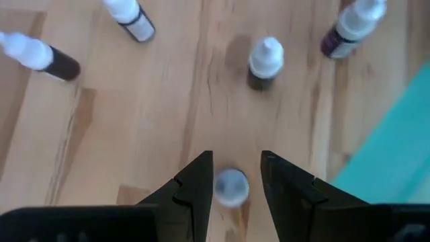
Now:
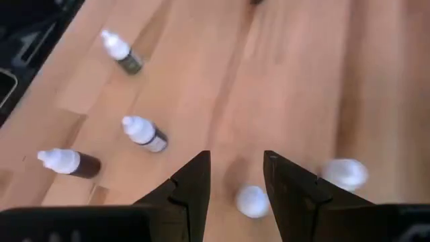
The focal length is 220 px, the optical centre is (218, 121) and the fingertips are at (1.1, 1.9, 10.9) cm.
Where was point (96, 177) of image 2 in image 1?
[77, 80]
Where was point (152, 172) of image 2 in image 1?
[142, 68]
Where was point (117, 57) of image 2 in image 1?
out of view
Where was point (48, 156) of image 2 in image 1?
[8, 40]
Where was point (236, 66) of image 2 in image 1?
out of view
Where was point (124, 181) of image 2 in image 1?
[112, 78]
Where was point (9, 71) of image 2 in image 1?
out of view
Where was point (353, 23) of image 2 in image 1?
out of view
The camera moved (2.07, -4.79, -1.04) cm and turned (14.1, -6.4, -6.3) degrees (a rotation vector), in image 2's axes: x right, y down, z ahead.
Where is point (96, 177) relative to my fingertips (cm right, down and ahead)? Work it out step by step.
Match in image 1: (77, 80)
Lens distortion: small
With the camera's turn undone = (77, 80) rotated by (-14.1, 6.4, 6.3) degrees = (114, 123)
Parallax in y = 123 − 177 = -54 px
Pixels from centre = 123 − 121 = 2 px
Depth = (focal length × move down − pixels from centre × move ahead) ÷ parallax = (220 × (-4.79) − 2 × (-1.04)) ÷ (-54) = (-1053.8 − (-2.08)) ÷ (-54) = -1051.72 ÷ (-54) = 19.5 cm
Right of the camera ≈ -11.0 cm
Down from the camera ≈ 5.0 cm
From the fingertips = (right, down, depth) − fingertips = (-11.0, 5.0, 19.5) − (1.1, 1.9, 10.9) = (-12.1, 3.1, 8.6) cm
Between the fingers? no
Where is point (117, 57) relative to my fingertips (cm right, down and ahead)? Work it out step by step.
Match in image 1: out of view, so can't triangulate
Depth ≈ 20.1 cm
Right of the camera ≈ -9.3 cm
Down from the camera ≈ -6.0 cm
From the fingertips = (right, down, depth) − fingertips = (-9.3, -6.0, 20.1) − (1.1, 1.9, 10.9) = (-10.4, -7.9, 9.2) cm
Between the fingers? no
